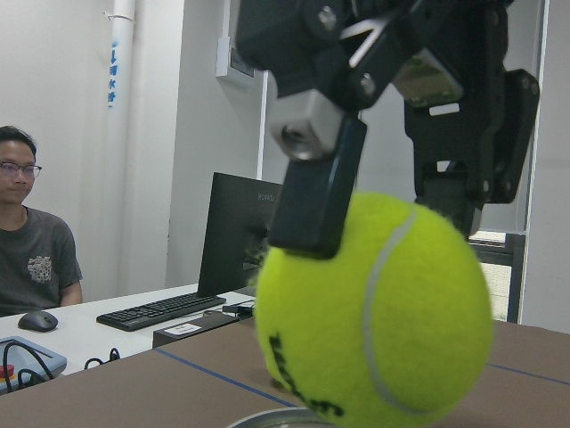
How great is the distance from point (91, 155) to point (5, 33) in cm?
73.0

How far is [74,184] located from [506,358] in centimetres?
234.5

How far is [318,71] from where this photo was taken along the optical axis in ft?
0.364

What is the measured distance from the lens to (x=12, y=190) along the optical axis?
1.371m

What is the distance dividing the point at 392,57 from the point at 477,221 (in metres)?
0.092

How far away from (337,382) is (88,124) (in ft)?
8.833

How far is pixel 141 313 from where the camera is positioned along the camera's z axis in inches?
49.70

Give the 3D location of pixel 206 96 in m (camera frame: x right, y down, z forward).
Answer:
(-0.485, -0.732, 2.546)

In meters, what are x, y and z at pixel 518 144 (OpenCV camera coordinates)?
(0.101, -0.031, 0.179)

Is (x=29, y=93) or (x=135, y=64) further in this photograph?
(x=135, y=64)

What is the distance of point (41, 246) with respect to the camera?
1.504m

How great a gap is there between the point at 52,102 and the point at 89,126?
0.774 ft

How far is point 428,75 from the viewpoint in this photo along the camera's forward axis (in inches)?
6.14

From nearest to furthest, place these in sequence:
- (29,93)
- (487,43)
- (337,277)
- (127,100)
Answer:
(337,277) → (487,43) → (29,93) → (127,100)

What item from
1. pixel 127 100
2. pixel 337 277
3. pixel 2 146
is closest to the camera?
pixel 337 277

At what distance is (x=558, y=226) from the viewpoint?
215.2cm

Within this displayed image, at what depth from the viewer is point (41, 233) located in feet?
4.968

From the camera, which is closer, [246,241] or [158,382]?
[158,382]

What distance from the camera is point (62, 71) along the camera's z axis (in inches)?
90.80

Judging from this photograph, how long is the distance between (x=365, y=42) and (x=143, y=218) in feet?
8.087

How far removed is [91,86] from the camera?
2450mm

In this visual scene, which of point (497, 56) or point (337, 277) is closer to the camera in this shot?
point (337, 277)

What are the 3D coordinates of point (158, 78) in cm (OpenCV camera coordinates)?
(-73.1, -79.4, 239.9)
